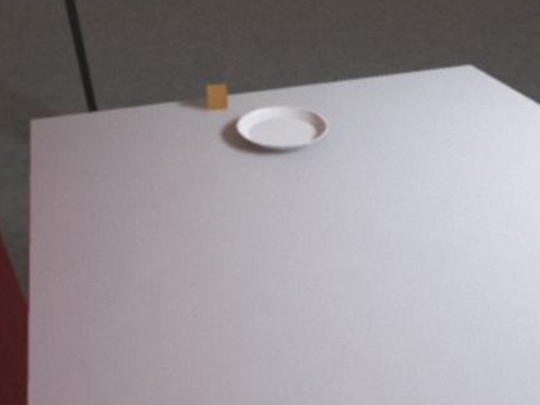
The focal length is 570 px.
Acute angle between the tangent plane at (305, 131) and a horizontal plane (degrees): 1
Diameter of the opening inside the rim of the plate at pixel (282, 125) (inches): 5.8
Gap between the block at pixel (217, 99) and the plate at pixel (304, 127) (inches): 2.7
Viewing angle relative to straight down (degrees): 57
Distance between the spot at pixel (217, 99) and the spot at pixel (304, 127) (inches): 7.0
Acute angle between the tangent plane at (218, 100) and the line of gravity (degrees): 0
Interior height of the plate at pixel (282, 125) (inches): 0.5
